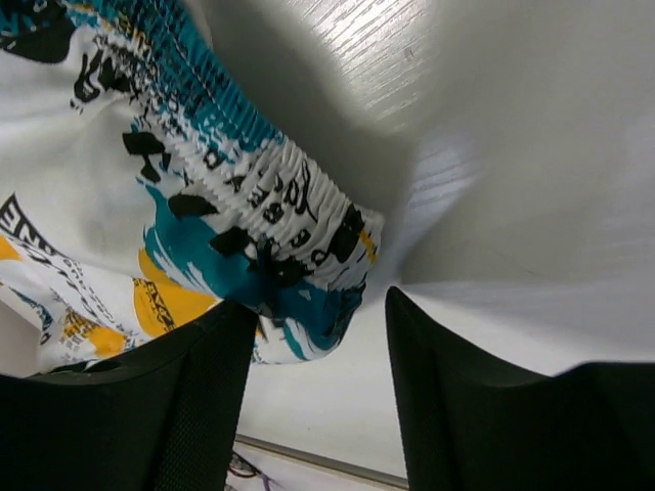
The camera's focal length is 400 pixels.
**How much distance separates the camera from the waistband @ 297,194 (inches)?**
about 4.2 inches

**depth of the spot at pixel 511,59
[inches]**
about 3.3 inches

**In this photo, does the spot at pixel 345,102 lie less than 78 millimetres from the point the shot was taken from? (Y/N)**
N

